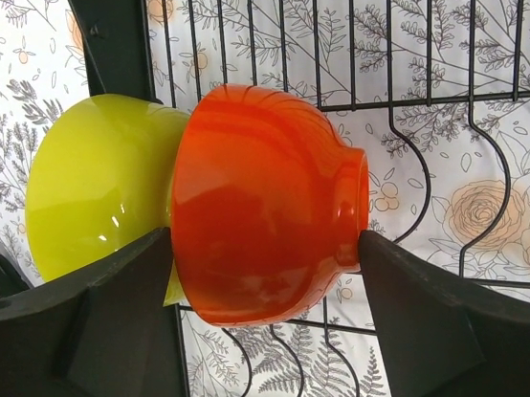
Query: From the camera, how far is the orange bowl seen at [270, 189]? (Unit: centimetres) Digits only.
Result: 12.8
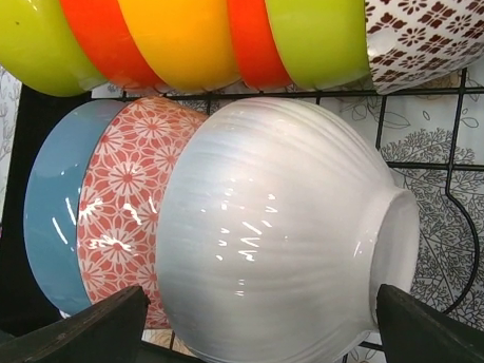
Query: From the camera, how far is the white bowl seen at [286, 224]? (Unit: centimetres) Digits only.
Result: 12.7
